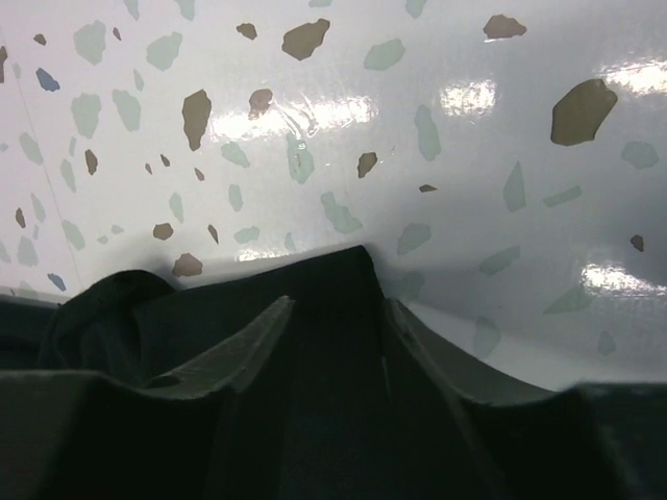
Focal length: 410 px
### Tell me how far into the scene the surface at column 612, row 151 sits, measured from the camera.
Maybe 11 centimetres.

### Which is closer: the surface at column 232, row 479, the surface at column 217, row 27?
That's the surface at column 232, row 479.

### In this picture, how far from the camera is the surface at column 227, row 438?
The surface at column 227, row 438 sits about 6 centimetres away.

